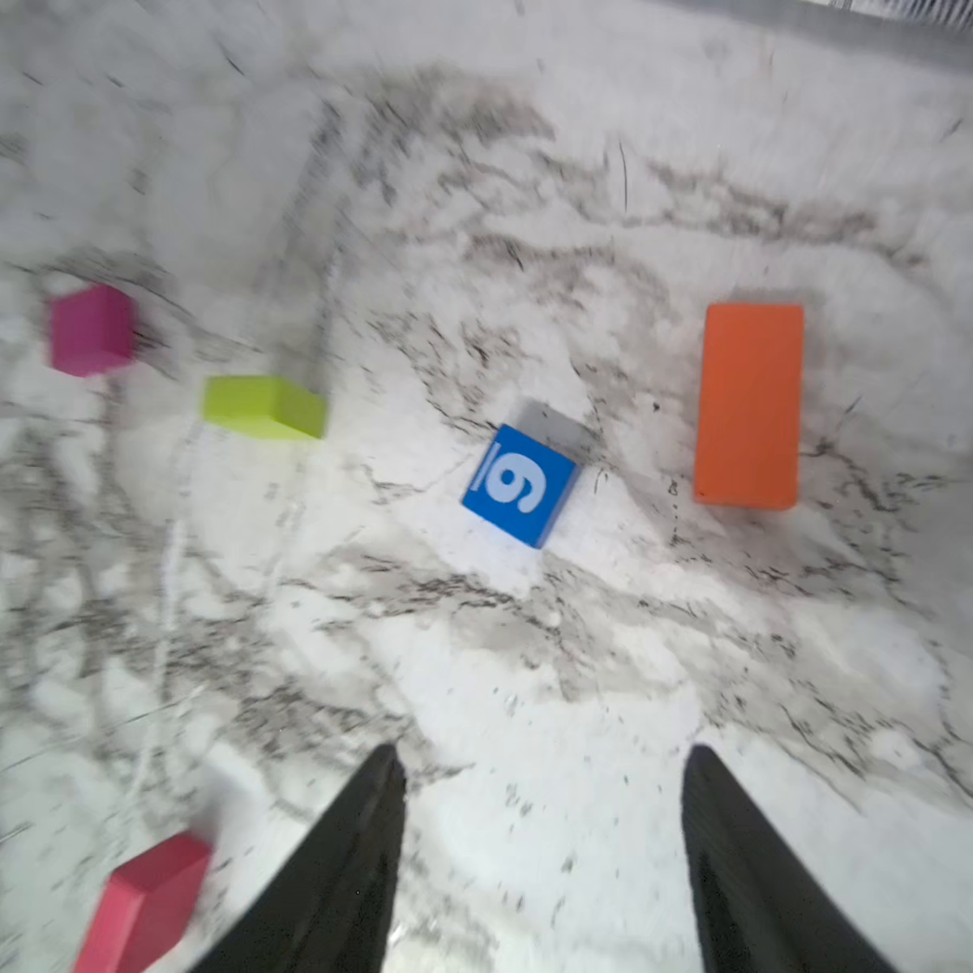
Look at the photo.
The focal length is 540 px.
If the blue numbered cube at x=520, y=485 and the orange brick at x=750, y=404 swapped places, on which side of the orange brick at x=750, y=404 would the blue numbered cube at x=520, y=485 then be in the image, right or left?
Right.
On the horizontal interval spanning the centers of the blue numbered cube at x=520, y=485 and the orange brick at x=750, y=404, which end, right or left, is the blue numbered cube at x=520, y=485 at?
Left.
